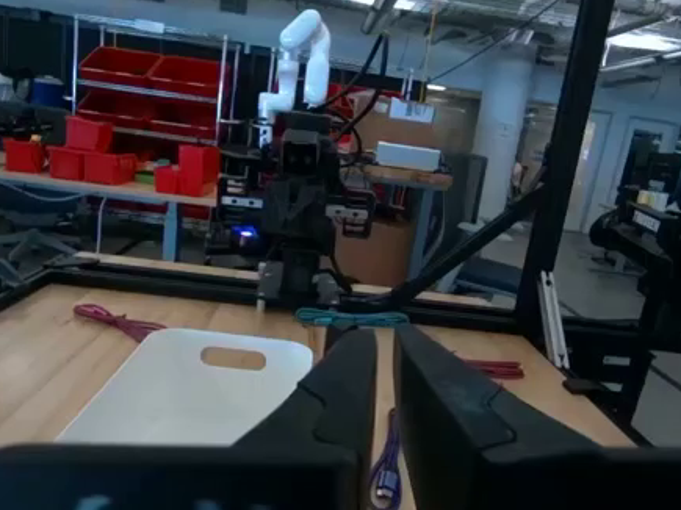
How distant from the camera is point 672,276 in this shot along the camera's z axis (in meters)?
0.787

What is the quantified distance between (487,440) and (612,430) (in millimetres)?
596

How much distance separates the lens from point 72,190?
216.2cm

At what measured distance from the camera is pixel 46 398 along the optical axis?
48.2cm

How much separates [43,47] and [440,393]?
5.313 m

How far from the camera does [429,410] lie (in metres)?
0.079

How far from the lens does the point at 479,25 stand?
485.6cm

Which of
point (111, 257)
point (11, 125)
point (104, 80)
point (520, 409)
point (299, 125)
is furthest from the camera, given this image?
point (104, 80)

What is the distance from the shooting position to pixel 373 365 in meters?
0.083

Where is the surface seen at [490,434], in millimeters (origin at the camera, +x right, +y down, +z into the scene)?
(19, 22, 62)

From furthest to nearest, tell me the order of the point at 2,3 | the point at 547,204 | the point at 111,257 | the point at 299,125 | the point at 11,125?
the point at 2,3 > the point at 11,125 > the point at 111,257 > the point at 547,204 > the point at 299,125

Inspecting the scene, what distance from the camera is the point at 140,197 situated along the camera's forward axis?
2173 millimetres

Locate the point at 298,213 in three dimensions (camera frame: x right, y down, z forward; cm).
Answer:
(-5.1, -5.0, 61.4)

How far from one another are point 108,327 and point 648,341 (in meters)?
0.826

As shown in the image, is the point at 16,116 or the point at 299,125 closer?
the point at 299,125

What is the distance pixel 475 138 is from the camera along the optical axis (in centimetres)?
503.1

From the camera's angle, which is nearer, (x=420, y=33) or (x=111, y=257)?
(x=111, y=257)

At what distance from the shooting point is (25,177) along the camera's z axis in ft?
7.121

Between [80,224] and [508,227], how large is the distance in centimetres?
321.5

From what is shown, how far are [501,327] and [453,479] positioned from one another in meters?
0.794

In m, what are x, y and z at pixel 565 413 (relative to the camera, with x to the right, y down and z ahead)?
(0.262, 0.184, 0.579)

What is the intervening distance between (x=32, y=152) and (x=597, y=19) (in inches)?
91.49

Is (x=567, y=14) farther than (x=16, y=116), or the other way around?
(x=567, y=14)
